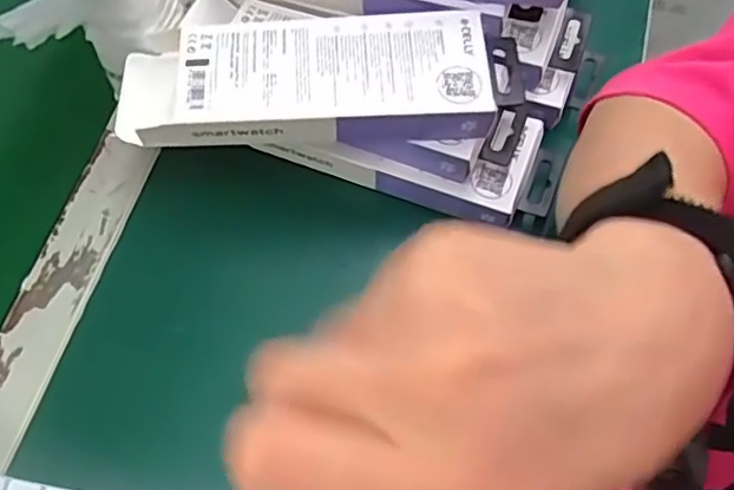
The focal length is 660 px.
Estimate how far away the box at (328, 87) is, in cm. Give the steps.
Opposite edges: (120, 94), (493, 79)
True size ≈ 21.0 cm
Size in the image = sqrt((493 - 120)^2 + (94 - 79)^2) = 373 px
Depth = focal length * true size / size in the image = 660 * 21.0 / 373 = 37.2 cm
